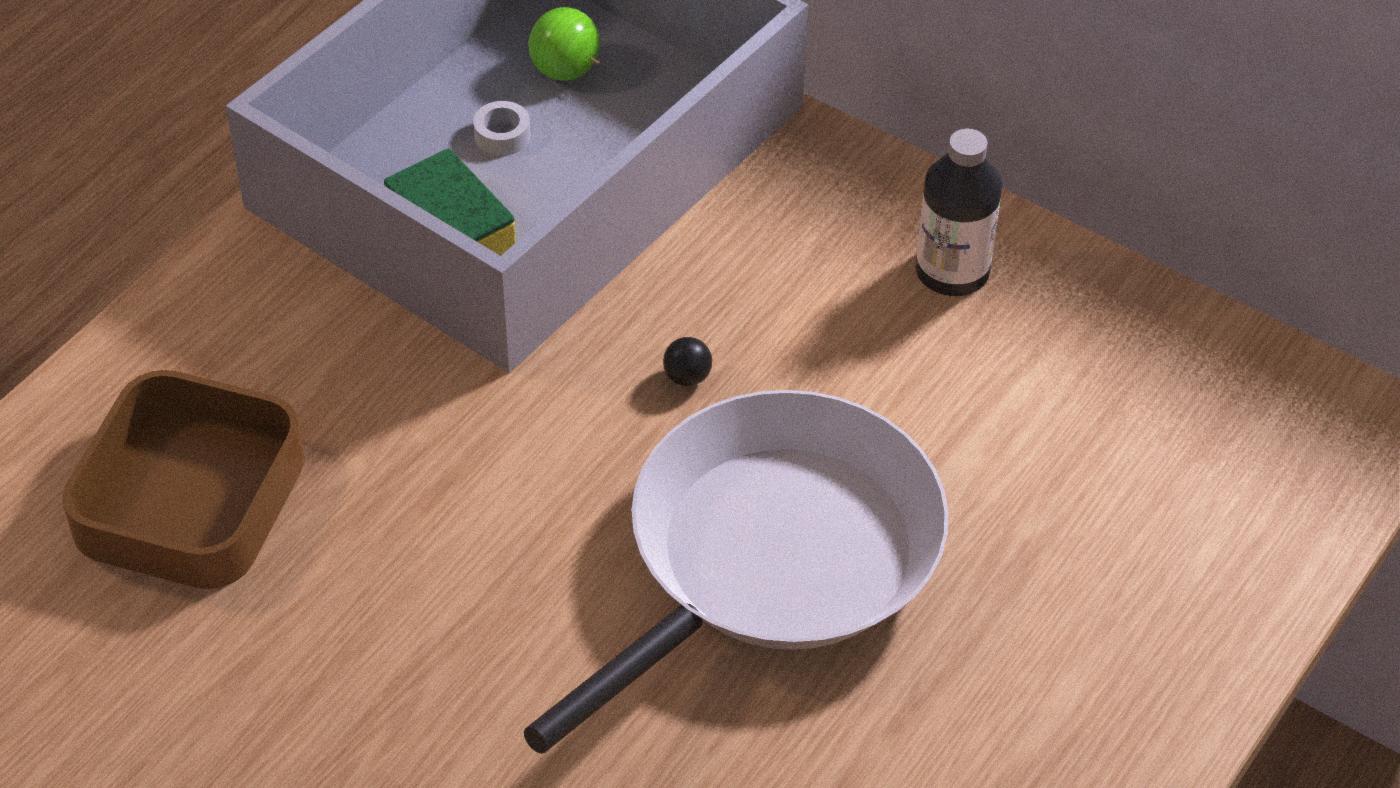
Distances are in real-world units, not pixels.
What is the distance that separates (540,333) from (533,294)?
5.3 cm

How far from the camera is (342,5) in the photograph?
12.002 ft

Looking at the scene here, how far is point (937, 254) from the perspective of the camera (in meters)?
2.148

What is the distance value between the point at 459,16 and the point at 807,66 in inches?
19.88

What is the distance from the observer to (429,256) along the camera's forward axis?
82.03 inches

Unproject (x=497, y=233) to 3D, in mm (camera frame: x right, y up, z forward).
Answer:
(-169, 134, 2174)

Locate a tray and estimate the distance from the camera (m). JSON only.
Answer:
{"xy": [184, 479], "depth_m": 2.041}

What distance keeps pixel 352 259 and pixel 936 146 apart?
75.5 centimetres

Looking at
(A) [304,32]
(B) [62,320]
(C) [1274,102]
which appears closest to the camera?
(C) [1274,102]

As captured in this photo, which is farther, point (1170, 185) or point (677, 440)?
point (1170, 185)

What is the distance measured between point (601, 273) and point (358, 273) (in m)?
0.204

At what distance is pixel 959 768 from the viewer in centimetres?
188.2

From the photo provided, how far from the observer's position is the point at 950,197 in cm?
209.8

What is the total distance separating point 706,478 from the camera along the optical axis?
80.54 inches

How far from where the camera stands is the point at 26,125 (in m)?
3.497

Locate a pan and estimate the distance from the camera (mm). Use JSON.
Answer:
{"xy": [773, 532], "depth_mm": 2012}

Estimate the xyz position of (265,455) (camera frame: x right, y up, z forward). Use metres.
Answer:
(-0.343, -0.049, 2.057)

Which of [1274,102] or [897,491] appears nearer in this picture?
[897,491]

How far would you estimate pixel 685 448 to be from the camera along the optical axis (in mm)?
2032
